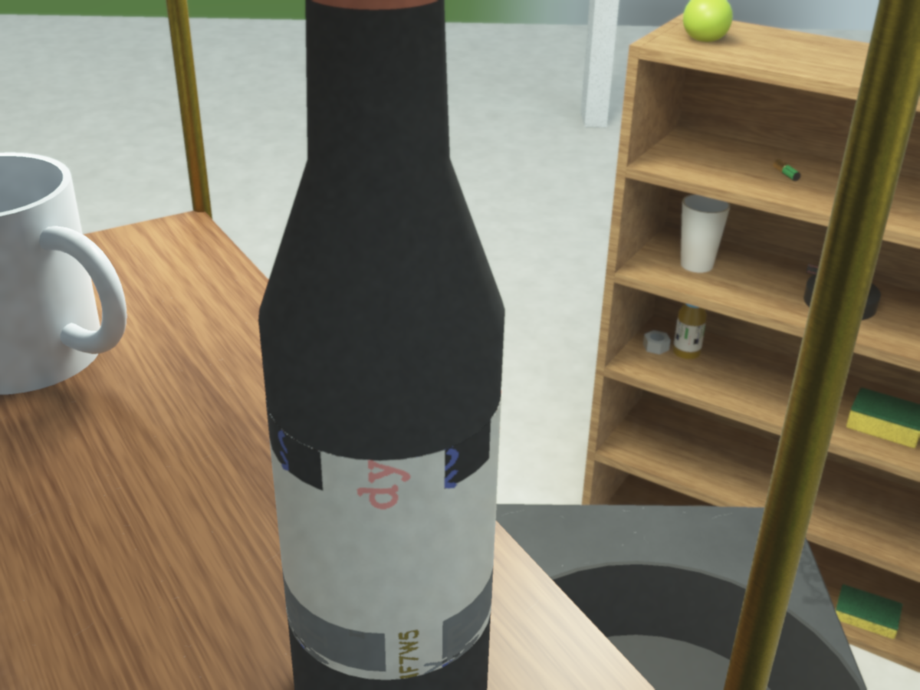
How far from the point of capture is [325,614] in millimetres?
276

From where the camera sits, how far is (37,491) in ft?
1.335

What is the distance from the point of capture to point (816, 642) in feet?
2.128

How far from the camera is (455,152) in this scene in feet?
11.320

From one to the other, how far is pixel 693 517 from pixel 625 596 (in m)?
0.133

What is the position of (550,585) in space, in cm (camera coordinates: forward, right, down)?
(37.0, 3.2, 8.4)

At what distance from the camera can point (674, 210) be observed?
1.745 meters

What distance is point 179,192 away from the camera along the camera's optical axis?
123.64 inches

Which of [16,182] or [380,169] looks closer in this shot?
[380,169]

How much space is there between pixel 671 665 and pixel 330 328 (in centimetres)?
52.2

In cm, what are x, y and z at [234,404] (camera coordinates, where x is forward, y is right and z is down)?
(45.8, -9.8, 2.6)

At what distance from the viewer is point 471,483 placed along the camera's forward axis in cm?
26.0

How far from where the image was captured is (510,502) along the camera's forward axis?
1.982m

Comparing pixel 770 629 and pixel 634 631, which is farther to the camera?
pixel 634 631

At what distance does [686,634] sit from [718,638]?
0.82 inches

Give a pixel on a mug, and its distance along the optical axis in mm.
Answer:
[50,279], 447 mm

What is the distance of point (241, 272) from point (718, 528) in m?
0.430

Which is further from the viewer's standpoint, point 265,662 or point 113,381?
point 113,381
